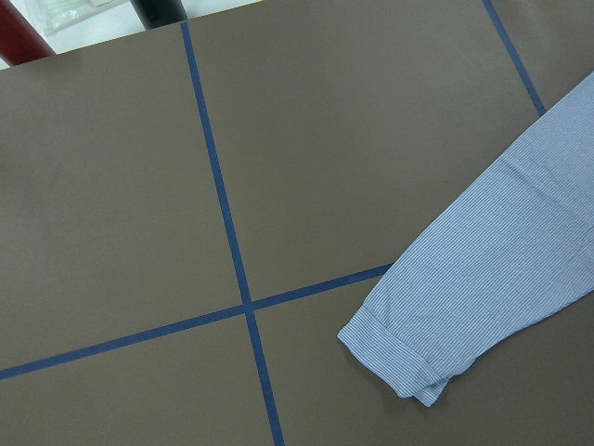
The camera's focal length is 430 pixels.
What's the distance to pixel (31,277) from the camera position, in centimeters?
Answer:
Depth: 49.8 centimeters.
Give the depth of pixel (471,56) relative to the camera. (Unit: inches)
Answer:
About 21.7 inches.
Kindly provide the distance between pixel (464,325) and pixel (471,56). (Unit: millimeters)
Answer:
About 339 millimeters apart.
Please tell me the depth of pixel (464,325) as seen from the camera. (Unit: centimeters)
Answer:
About 45.8 centimeters from the camera.
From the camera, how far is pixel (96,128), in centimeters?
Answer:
Its depth is about 55.0 centimeters.
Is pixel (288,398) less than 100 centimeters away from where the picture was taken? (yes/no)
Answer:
yes
